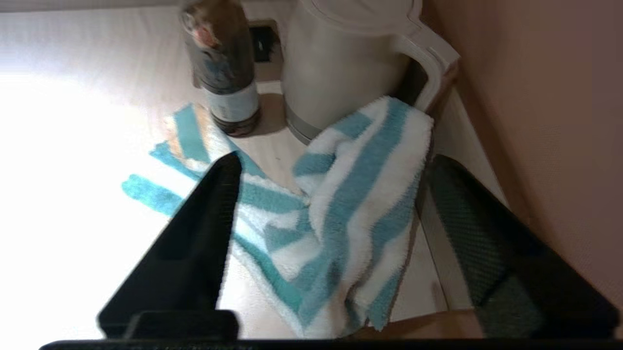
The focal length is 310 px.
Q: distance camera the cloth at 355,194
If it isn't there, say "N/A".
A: 30.0 cm
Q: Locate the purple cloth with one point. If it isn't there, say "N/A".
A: N/A
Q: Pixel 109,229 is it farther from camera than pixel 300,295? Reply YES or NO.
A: YES
